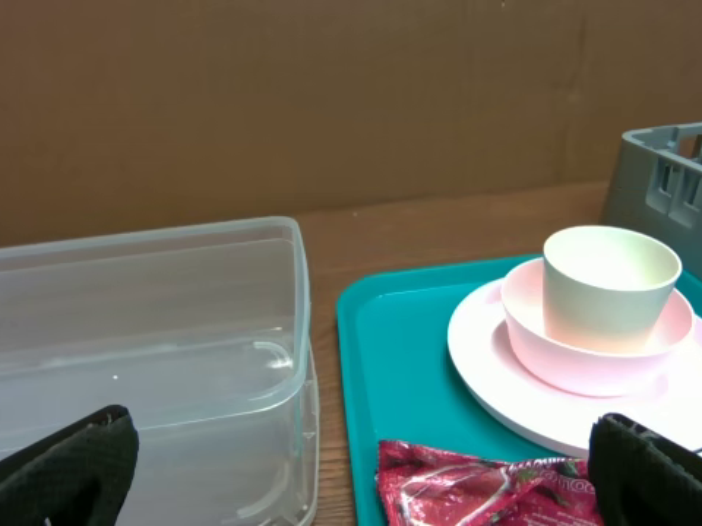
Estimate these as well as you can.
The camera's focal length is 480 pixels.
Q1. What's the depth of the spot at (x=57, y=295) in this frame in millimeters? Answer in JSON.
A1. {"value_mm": 356}

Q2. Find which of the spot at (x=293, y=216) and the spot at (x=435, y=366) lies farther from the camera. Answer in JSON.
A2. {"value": "spot at (x=293, y=216)"}

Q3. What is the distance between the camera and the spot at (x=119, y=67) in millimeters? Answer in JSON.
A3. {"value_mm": 533}

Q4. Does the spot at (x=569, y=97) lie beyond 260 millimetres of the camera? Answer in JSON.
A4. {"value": true}

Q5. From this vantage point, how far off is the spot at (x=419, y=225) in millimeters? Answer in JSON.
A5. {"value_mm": 553}

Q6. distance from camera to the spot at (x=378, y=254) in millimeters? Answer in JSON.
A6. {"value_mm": 502}

